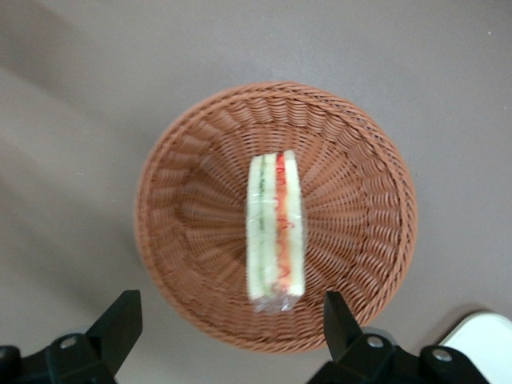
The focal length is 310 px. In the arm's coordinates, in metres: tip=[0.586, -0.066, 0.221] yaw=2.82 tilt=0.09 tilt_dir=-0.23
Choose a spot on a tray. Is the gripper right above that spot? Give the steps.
Tray: pixel (488, 345)
Spot straight below the gripper: (255, 231)
Offset right in the picture ≈ 0.277 m
Offset up in the picture ≈ -0.171 m
Picture right, in the arm's axes = (cos(yaw), sin(yaw)) = (cos(2.82), sin(2.82)) = (-0.949, 0.316)
Picture up, in the arm's axes = (-sin(yaw), cos(yaw)) = (-0.316, -0.949)
Move = offset right × picture right + offset up × picture up = 0.277 × (-0.949, 0.316) + (-0.171) × (-0.316, -0.949) = (-0.209, 0.250) m
Target = tip + move = (0.586, -0.066) + (-0.209, 0.250) = (0.377, 0.184) m
Length of the move = √((-0.209)² + 0.250²) = 0.326 m
Lined up (within 0.02 m)? 0.326 ≥ 0.02, so no
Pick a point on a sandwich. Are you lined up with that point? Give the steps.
Sandwich: pixel (274, 228)
Spot straight below the gripper: (255, 231)
Offset right in the picture ≈ 0.016 m
Offset up in the picture ≈ 0.003 m
Picture right, in the arm's axes = (cos(yaw), sin(yaw)) = (cos(2.82), sin(2.82)) = (-0.949, 0.316)
Picture up, in the arm's axes = (-sin(yaw), cos(yaw)) = (-0.316, -0.949)
Move = offset right × picture right + offset up × picture up = 0.016 × (-0.949, 0.316) + 0.003 × (-0.316, -0.949) = (-0.016, 0.002) m
Target = tip + move = (0.586, -0.066) + (-0.016, 0.002) = (0.570, -0.064) m
Length of the move = √((-0.016)² + 0.002²) = 0.016 m
Lined up (within 0.02 m)? 0.016 < 0.02, so yes
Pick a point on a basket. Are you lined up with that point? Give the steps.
Basket: pixel (161, 208)
Spot straight below the gripper: (255, 231)
Offset right in the picture ≈ -0.114 m
Offset up in the picture ≈ 0.006 m
Picture right, in the arm's axes = (cos(yaw), sin(yaw)) = (cos(2.82), sin(2.82)) = (-0.949, 0.316)
Picture up, in the arm's axes = (-sin(yaw), cos(yaw)) = (-0.316, -0.949)
Move = offset right × picture right + offset up × picture up = -0.114 × (-0.949, 0.316) + 0.006 × (-0.316, -0.949) = (0.106, -0.042) m
Target = tip + move = (0.586, -0.066) + (0.106, -0.042) = (0.692, -0.108) m
Length of the move = √(0.106² + (-0.042)²) = 0.114 m
Lined up (within 0.02 m)? 0.114 ≥ 0.02, so no
